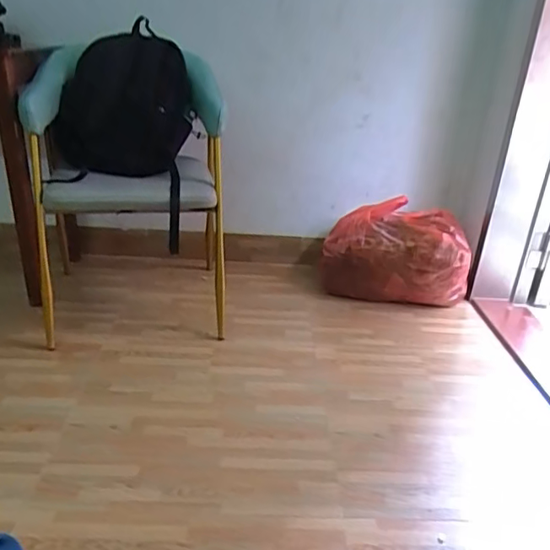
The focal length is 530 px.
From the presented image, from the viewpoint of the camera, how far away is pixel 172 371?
1.358m

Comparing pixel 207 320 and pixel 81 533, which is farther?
pixel 207 320

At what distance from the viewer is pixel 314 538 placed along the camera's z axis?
0.954 meters

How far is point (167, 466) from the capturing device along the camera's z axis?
3.491ft

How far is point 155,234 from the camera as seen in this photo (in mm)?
2072

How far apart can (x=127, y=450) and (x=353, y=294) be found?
957mm

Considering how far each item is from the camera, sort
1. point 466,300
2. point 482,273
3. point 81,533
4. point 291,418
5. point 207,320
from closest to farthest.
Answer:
point 81,533 < point 291,418 < point 207,320 < point 466,300 < point 482,273

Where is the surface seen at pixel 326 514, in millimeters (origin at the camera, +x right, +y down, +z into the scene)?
(99, 454, 1007)

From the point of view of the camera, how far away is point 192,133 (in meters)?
1.510

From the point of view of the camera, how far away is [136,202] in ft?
4.384

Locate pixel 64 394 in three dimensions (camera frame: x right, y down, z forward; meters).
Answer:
(-0.498, 0.283, 1.255)

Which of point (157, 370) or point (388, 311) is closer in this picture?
point (157, 370)

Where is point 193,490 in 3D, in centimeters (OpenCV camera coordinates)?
(-15.7, 41.6, 102.3)

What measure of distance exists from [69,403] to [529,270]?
1.482 m

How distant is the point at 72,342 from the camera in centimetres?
141.5

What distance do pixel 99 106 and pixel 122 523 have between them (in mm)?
1058

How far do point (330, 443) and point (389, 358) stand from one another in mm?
406

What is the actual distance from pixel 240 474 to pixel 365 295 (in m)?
0.894

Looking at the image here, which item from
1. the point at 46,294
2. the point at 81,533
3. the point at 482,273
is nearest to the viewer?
the point at 81,533

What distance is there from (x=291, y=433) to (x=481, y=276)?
1235mm

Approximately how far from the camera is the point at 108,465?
1.064 metres

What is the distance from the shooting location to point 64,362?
4.455 ft

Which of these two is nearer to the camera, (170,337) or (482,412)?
(482,412)
